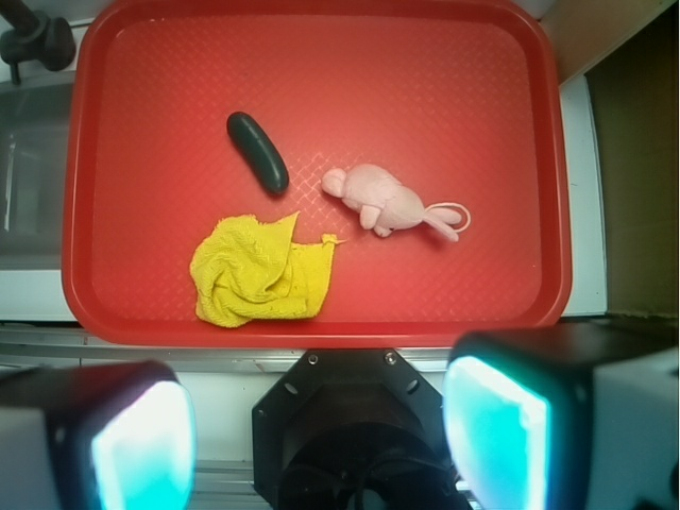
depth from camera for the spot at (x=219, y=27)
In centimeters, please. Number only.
28.9
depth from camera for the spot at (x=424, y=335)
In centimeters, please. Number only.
26.7
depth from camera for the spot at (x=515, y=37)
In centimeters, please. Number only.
29.2
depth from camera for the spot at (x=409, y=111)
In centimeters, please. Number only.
28.8
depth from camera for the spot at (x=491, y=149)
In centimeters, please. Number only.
28.7
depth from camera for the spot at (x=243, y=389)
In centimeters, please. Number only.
27.6
